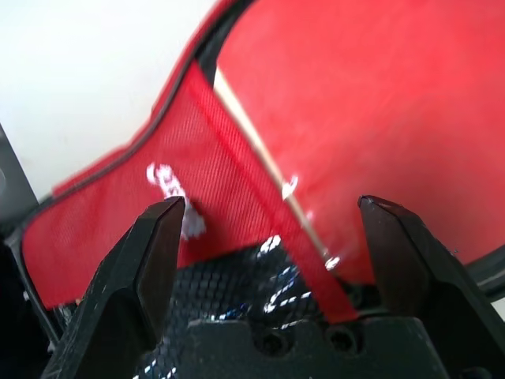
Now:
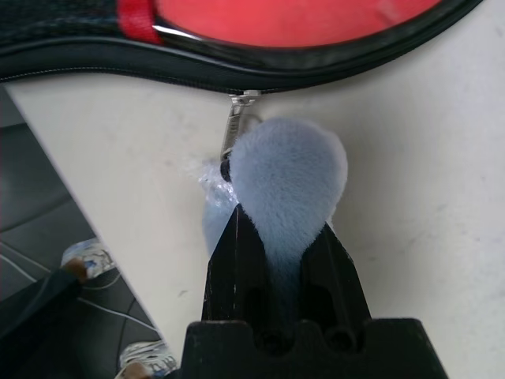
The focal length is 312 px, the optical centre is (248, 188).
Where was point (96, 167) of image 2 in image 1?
out of view
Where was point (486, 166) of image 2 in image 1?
out of view
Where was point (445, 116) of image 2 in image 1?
out of view
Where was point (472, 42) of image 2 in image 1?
out of view
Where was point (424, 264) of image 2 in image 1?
out of view
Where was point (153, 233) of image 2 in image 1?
out of view
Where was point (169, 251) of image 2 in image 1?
out of view
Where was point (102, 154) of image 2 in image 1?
out of view
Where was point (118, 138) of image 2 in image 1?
out of view
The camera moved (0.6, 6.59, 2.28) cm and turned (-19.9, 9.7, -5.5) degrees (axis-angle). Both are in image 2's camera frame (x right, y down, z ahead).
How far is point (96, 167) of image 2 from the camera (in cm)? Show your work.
In image 1: out of view, so can't triangulate
Estimated depth ≈ 14.7 cm
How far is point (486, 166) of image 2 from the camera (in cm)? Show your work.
In image 1: out of view, so can't triangulate
Estimated depth ≈ 15.2 cm
